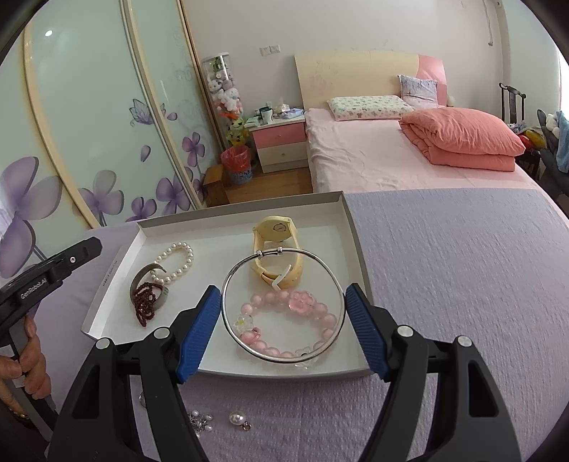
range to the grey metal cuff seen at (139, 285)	249 millimetres
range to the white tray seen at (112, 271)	246 millimetres
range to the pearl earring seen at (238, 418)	125 millimetres
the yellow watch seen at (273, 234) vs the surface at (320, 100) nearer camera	the yellow watch seen at (273, 234)
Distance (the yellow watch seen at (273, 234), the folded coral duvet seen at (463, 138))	1083 millimetres
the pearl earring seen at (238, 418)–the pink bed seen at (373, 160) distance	1099 millimetres
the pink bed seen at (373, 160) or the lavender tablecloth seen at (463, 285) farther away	the pink bed
